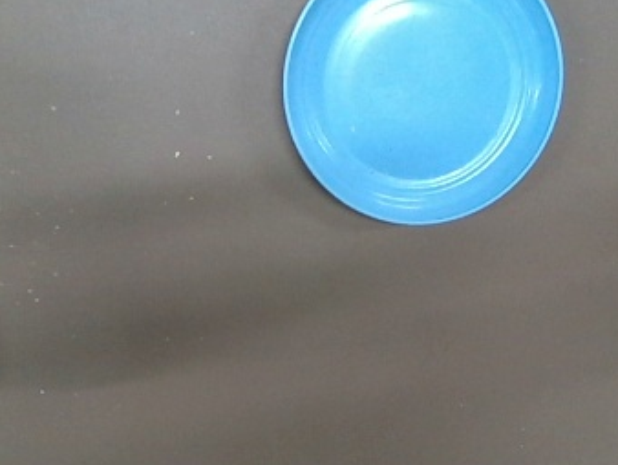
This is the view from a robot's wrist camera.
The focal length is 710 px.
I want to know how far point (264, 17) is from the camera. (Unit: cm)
49.1 centimetres

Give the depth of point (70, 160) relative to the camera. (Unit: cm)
50.2 centimetres

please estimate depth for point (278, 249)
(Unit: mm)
535 millimetres

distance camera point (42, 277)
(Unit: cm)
52.1 centimetres

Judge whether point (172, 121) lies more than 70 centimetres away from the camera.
no

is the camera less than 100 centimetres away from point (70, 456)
yes

